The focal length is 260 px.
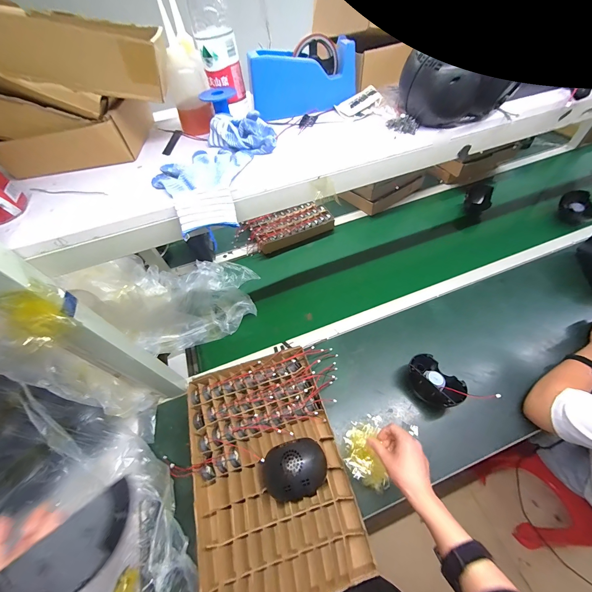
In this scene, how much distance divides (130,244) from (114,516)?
1.107ft

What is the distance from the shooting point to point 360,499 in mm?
558

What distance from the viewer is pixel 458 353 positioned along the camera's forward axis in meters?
0.721

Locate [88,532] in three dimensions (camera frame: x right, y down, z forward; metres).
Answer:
(-0.225, 0.255, 0.283)

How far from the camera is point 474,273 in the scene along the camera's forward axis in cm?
89.2

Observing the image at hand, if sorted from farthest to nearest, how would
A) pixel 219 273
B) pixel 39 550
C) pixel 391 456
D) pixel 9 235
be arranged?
pixel 219 273 → pixel 391 456 → pixel 9 235 → pixel 39 550

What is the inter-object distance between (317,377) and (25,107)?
2.323ft

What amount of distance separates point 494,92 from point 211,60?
17.43 inches

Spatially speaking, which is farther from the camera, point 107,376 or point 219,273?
point 219,273

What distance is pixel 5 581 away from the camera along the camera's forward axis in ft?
0.811

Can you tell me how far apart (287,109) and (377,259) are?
23.41 inches

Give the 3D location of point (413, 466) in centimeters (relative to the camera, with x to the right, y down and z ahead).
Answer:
(19.4, 28.2, 43.5)

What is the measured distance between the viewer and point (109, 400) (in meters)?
0.611

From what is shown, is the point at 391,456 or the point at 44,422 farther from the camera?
the point at 44,422

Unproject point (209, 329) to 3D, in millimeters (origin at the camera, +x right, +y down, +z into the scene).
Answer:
(-286, 110, 862)

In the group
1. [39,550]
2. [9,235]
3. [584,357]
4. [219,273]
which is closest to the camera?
[39,550]

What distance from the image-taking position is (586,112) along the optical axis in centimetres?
50.9

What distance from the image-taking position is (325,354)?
0.738 metres

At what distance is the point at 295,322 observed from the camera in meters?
0.831

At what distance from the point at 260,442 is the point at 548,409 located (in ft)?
2.125

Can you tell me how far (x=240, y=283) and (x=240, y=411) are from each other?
44.6cm

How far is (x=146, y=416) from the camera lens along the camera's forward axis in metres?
0.689

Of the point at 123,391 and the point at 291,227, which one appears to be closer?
the point at 123,391
